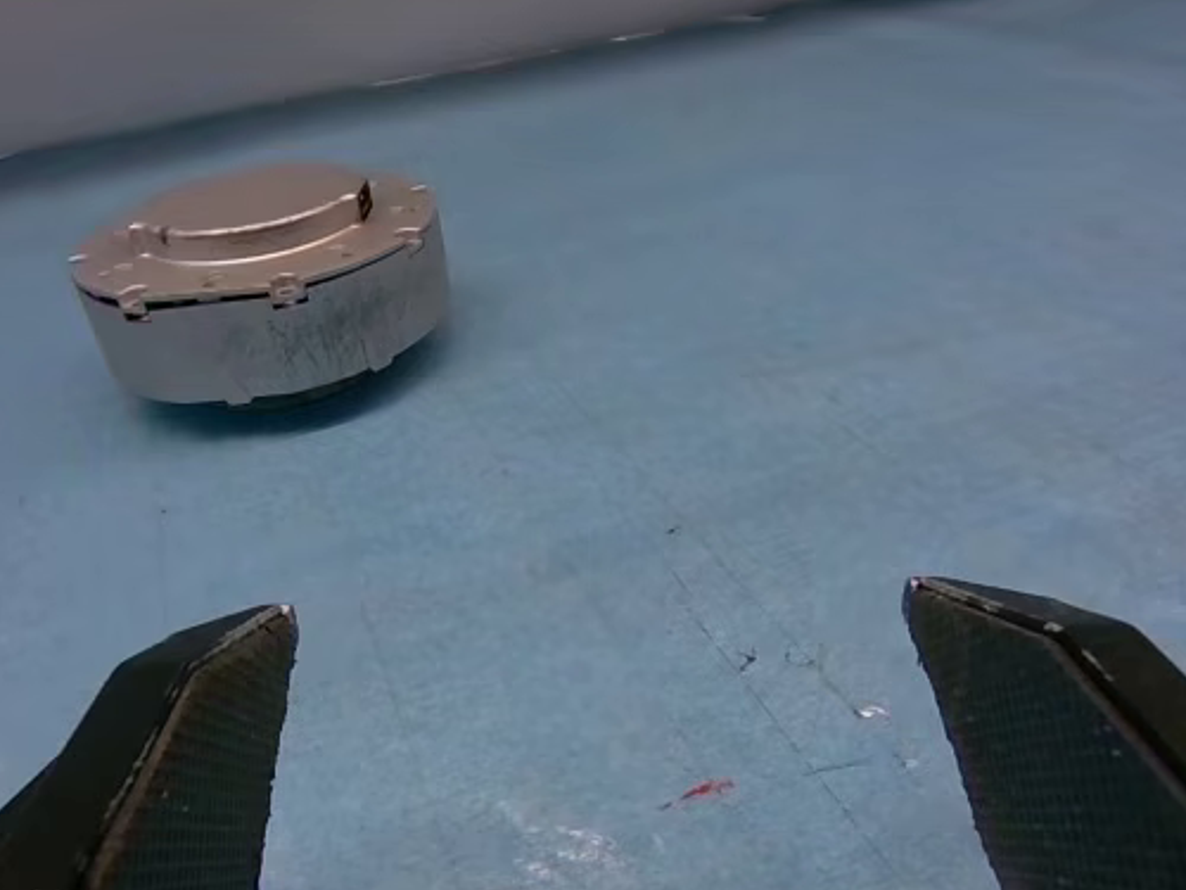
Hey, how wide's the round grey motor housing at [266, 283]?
3.4 in
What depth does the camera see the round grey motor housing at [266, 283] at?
8.3 in
